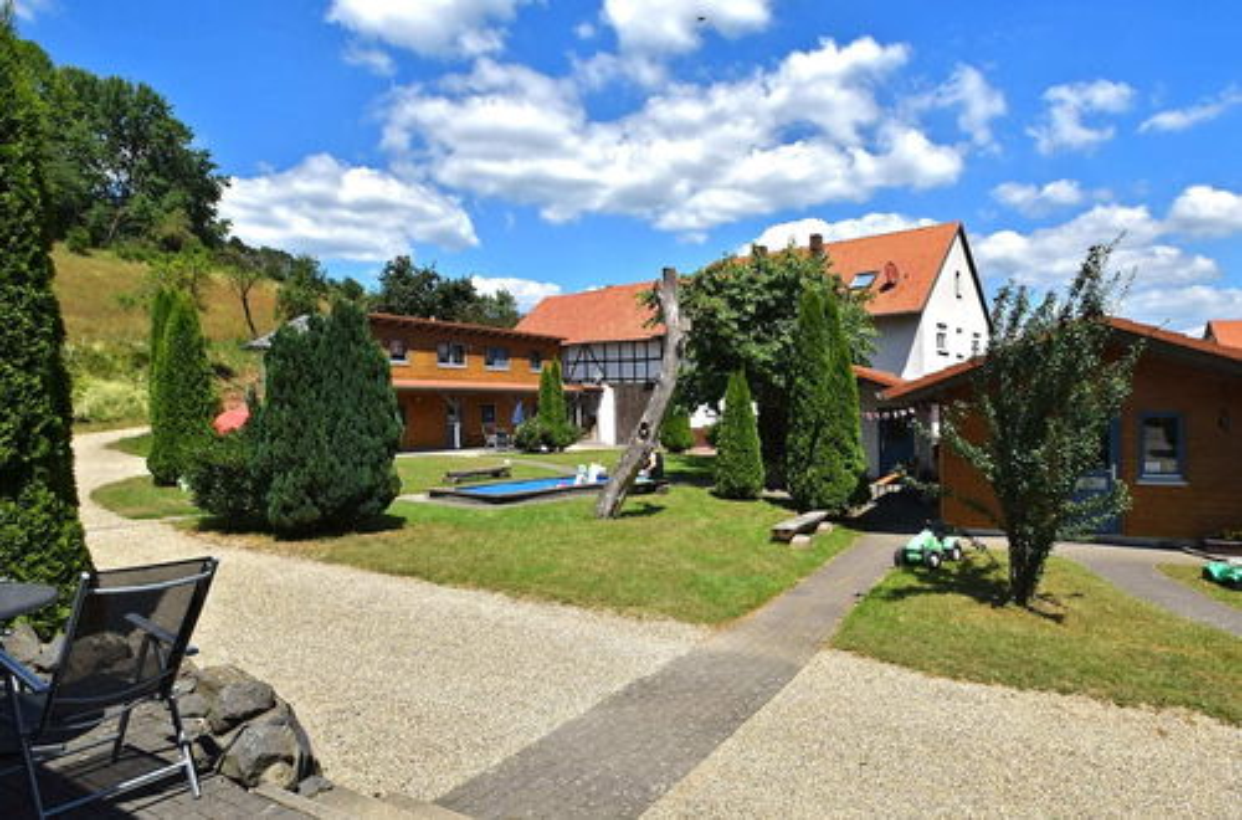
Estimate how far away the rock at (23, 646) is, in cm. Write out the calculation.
Opposite edges: (0, 643), (41, 643)
True size ≈ 31.7 cm
Size in pixels = 41 − 0 = 41 px
Focal length ≈ 720 px
Depth = focal length × true size ÷ size in pixels = 720 × 31.7 ÷ 41 = 556.7 cm
